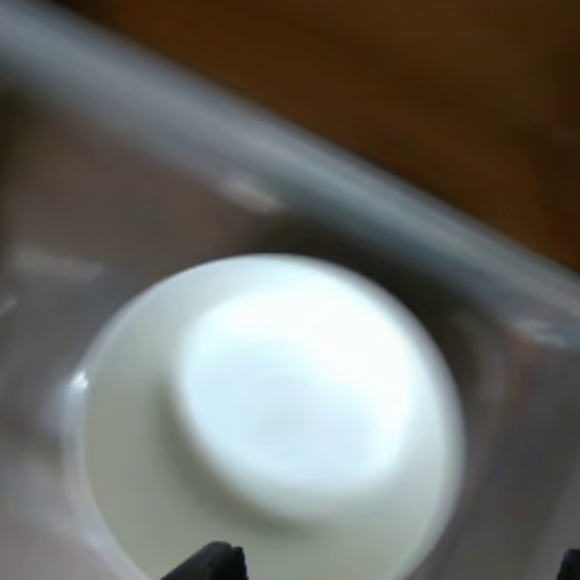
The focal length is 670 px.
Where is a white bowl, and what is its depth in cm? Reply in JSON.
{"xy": [268, 422], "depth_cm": 27.2}
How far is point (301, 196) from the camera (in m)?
0.27
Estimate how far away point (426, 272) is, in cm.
27.3
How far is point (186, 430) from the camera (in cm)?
26.6
